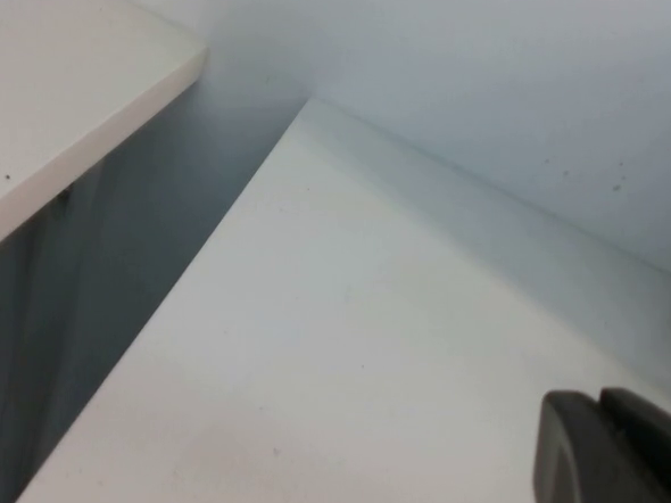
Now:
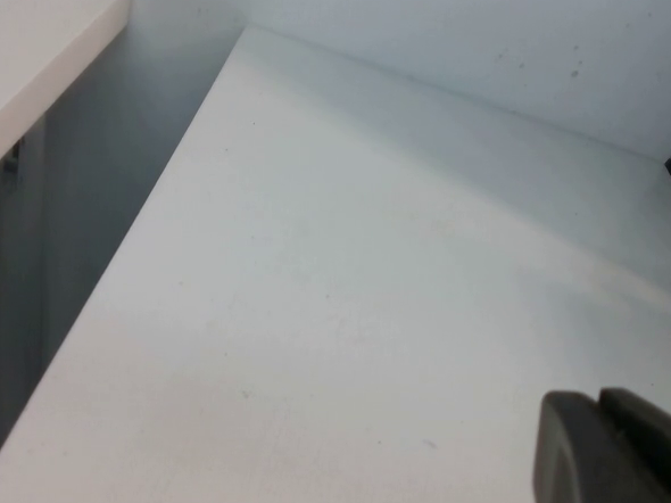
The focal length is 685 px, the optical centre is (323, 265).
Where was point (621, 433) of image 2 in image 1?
on the gripper
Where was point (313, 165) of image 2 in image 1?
[360, 237]
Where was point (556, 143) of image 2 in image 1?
[592, 252]
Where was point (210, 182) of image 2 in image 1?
[263, 239]
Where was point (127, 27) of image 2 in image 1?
[197, 82]
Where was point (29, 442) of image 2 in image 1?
[66, 465]
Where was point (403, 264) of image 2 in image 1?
[436, 347]
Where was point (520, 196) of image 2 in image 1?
[554, 297]
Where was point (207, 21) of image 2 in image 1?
[274, 87]
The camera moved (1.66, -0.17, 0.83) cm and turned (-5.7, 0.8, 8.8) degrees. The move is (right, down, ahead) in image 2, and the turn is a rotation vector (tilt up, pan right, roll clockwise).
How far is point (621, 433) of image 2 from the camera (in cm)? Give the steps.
Same point in image 1: it moves with the camera, so can't triangulate
Depth by eye ≈ 9.4 cm
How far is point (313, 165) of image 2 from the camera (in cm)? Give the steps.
Same point in image 1: (360, 237)
Lens distortion: small
Without the rotation = (360, 237) rotated by (5.7, -0.8, -8.8) degrees = (341, 164)
Disparity in x = 341 - 313 = 28 px
Pixels from centre = 341 - 323 = 18 px
Depth = (focal length · move right - pixels from centre · move ahead) / disparity = (685 · 1.66 - 18 · 0.83) / 28 = (1137.1 - 14.94) / 28 = 1122.16 / 28 = 40.1 cm
